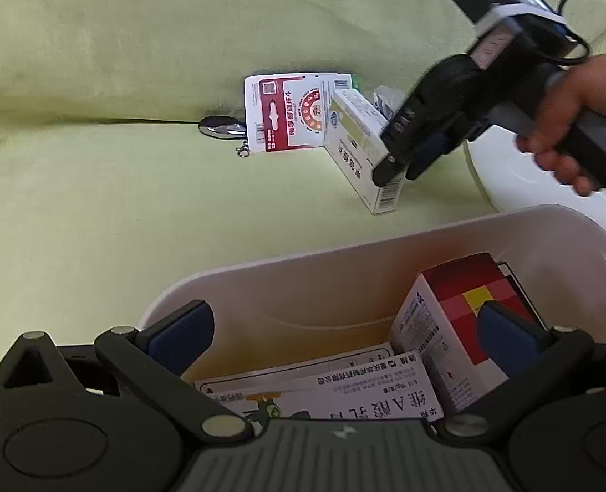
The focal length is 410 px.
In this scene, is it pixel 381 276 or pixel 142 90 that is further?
pixel 142 90

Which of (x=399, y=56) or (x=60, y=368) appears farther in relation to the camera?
(x=399, y=56)

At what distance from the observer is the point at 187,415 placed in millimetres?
67

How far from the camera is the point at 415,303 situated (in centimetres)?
20.6

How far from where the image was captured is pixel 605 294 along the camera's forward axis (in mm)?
215

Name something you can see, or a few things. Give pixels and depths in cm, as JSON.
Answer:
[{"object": "red-and-white carton", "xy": [449, 318], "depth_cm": 18.1}, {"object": "white storage bin", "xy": [596, 246], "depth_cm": 21.6}]

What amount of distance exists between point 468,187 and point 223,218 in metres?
0.254

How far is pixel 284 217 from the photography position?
0.374 meters

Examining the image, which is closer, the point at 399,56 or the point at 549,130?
the point at 549,130

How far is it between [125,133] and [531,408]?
49.3 centimetres

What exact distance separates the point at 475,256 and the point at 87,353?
0.604ft

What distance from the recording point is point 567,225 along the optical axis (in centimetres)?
22.4

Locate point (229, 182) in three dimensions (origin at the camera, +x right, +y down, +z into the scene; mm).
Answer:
(-73, -62, 404)

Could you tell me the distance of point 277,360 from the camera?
0.760 ft

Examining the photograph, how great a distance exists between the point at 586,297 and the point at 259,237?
0.262 metres

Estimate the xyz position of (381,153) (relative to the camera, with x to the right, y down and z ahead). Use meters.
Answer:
(0.063, -0.075, 0.328)

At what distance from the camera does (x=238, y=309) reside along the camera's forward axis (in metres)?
0.200

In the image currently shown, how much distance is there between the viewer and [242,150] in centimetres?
43.6
